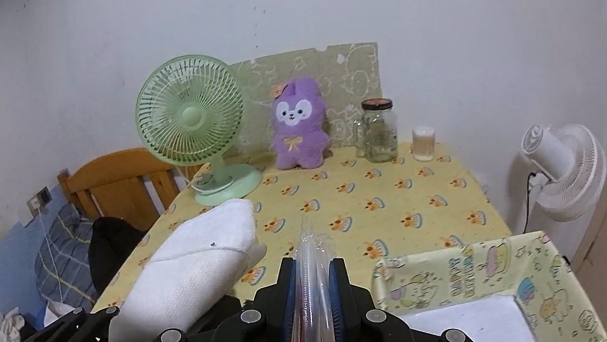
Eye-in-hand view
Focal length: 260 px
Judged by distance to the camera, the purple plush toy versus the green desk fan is farther.
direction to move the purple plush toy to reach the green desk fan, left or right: left
